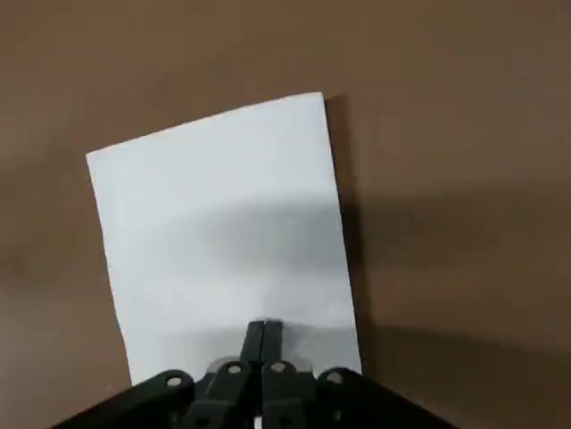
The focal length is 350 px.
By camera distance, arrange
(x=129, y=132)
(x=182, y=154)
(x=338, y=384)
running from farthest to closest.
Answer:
(x=129, y=132) → (x=182, y=154) → (x=338, y=384)

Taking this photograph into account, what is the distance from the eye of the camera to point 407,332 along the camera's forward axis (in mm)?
140

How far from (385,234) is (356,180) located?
0.025 m

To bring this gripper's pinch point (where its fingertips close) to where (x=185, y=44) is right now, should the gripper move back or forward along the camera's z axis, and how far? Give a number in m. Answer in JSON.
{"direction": "forward", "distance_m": 0.020}

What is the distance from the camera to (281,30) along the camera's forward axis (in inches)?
6.01

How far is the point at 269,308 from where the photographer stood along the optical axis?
15.6cm

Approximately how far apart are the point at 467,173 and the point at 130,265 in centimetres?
16.2

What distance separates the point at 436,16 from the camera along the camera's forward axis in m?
0.123

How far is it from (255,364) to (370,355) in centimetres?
5.8

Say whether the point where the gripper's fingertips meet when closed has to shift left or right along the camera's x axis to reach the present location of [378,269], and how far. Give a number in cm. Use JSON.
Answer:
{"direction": "right", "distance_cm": 4.7}

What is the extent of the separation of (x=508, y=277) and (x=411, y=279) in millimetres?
33

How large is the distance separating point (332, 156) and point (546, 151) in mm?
73

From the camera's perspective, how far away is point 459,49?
120 mm

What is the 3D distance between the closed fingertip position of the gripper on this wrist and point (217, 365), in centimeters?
3.1

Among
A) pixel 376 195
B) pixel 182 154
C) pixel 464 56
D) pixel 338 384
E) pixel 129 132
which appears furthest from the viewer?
pixel 129 132

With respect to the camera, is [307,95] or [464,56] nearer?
[464,56]

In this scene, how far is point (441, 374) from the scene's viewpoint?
13.4 cm

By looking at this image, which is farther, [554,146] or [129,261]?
[129,261]

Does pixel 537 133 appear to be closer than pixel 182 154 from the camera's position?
Yes

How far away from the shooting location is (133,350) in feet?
0.604

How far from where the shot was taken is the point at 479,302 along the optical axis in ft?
0.409

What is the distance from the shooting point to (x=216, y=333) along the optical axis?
16.4 centimetres

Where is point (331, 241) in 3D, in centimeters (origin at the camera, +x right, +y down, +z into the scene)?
(1.9, 1.1, 14.6)

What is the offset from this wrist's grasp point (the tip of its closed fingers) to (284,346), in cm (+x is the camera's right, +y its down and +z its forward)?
(0.7, 0.4, 0.0)

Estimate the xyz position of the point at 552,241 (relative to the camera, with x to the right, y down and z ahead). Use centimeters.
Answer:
(8.6, 0.8, 11.1)

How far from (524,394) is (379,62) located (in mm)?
132

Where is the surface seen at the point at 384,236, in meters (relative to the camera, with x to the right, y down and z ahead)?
(0.040, 0.008, 0.141)
